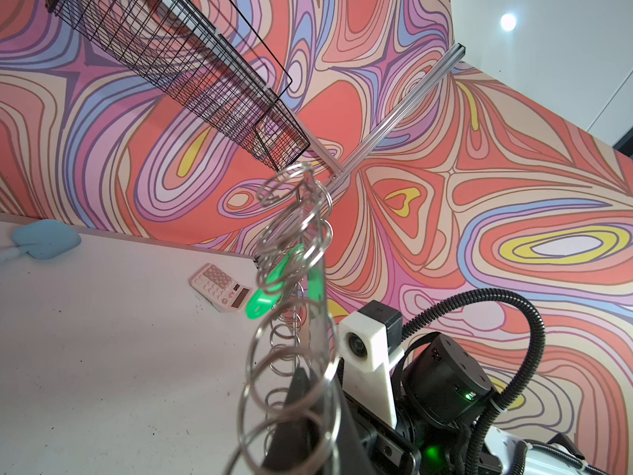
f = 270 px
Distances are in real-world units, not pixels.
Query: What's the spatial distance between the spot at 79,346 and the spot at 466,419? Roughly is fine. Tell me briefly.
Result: About 54 cm apart.
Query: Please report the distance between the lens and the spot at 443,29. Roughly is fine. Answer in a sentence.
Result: That's 77 cm.
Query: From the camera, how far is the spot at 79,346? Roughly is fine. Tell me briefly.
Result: About 41 cm.
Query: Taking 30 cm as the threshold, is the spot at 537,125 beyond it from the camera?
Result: Yep
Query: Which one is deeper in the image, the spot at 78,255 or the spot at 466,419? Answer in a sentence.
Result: The spot at 78,255 lies farther out.
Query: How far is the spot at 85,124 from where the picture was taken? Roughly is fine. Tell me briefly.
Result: Around 46 cm.
